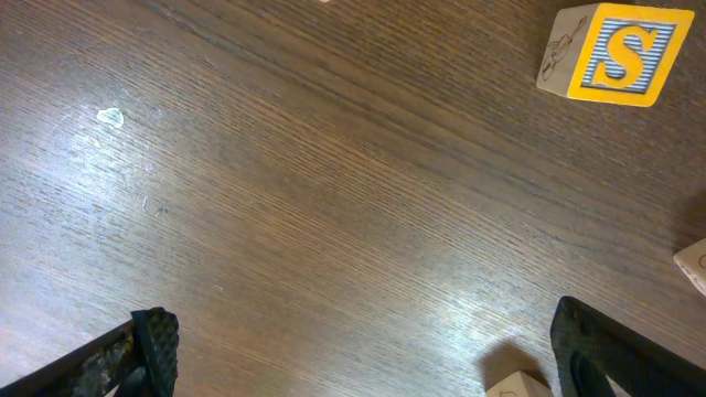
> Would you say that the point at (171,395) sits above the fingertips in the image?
no
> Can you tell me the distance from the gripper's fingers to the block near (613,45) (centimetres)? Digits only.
12.3
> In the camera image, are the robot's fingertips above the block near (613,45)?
no
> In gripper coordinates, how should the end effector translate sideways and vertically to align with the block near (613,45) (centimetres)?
right 8.7 / up 6.6
